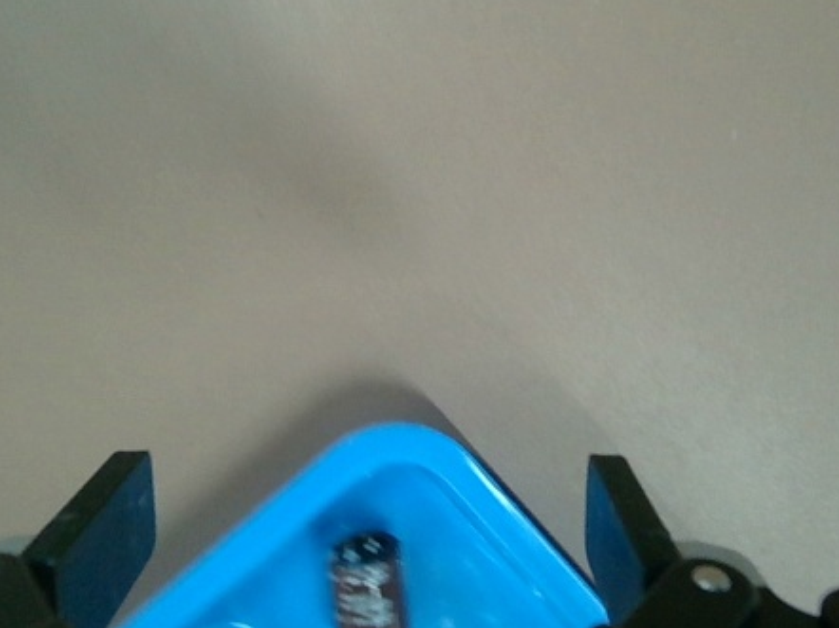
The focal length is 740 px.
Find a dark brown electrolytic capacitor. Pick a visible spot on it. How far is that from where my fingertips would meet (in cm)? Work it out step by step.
Where the fingertips would meet: at (370, 494), depth ≈ 16.4 cm
Dark brown electrolytic capacitor: at (365, 568), depth ≈ 26.2 cm
Ahead = object depth − fingertip depth = 26.2 − 16.4 = 9.8 cm
Right of the fingertips ≈ -0.8 cm
Down from the fingertips ≈ 6.3 cm
Total distance = √(ahead² + right² + down²) = √(9.8² + (-0.8)² + 6.3²) = 11.7 cm
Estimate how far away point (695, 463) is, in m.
0.305
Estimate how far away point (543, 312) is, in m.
0.300
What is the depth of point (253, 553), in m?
0.270
